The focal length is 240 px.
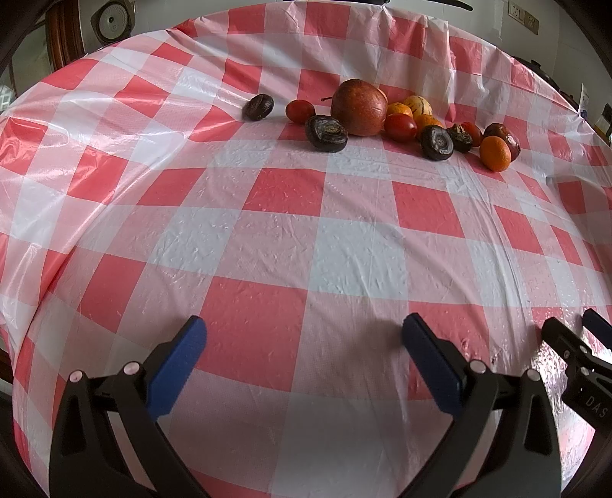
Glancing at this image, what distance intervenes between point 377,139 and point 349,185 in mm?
100

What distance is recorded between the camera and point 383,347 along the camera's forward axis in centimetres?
10.8

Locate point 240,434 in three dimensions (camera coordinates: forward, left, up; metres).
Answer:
(0.082, 0.030, -0.085)

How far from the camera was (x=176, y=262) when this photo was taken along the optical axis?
0.139 m

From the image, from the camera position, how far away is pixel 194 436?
0.079 metres

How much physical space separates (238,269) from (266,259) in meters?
0.018

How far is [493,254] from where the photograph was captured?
0.141 metres

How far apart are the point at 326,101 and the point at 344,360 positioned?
0.324 meters

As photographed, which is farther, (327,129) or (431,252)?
(327,129)

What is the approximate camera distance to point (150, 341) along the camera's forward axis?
0.107 metres

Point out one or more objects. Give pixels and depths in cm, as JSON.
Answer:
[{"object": "big red-brown apple", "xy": [358, 107], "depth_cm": 19.6}, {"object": "checked tablecloth", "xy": [306, 238], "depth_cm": 15.0}, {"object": "striped yellow melon", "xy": [418, 105], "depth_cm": 24.3}]

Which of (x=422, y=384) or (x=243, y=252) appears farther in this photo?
(x=243, y=252)

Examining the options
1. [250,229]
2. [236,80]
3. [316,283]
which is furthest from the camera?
[236,80]

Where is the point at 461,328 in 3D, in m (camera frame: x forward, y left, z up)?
(0.110, -0.091, -0.045)

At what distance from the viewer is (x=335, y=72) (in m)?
0.257

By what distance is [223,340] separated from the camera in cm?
11.0

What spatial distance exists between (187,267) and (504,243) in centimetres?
24.7

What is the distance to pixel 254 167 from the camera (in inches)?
7.86
